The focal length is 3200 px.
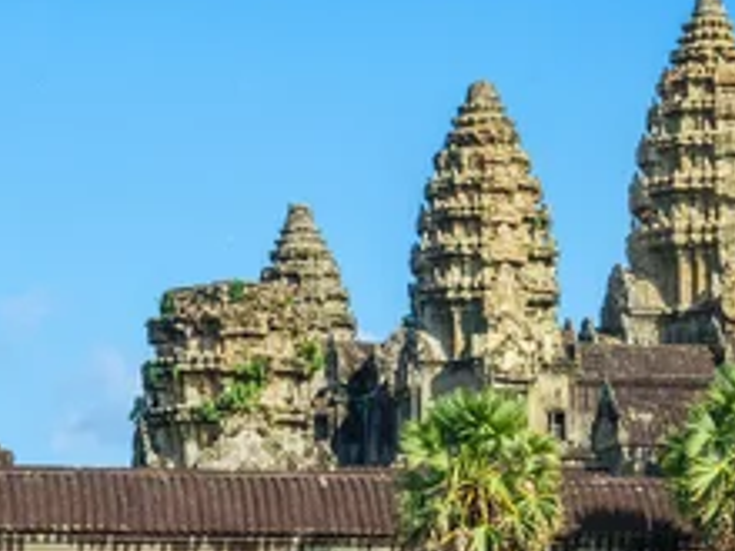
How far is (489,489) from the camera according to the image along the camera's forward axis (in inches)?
2543

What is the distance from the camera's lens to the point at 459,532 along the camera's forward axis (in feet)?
211

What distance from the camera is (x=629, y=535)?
72672 mm

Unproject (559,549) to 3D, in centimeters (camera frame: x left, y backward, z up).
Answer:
(-436, -7229, -622)

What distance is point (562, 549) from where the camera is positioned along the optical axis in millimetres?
72284

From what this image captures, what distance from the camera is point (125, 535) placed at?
7054 cm

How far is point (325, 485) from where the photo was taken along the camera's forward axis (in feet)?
240

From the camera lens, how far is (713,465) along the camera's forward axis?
6569 cm

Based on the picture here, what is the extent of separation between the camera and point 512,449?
6548cm

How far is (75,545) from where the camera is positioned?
7045 centimetres

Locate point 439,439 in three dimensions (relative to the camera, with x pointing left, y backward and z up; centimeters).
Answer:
(-148, -6567, -337)

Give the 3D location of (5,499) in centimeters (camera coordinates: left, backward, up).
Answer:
(801, -7092, -495)
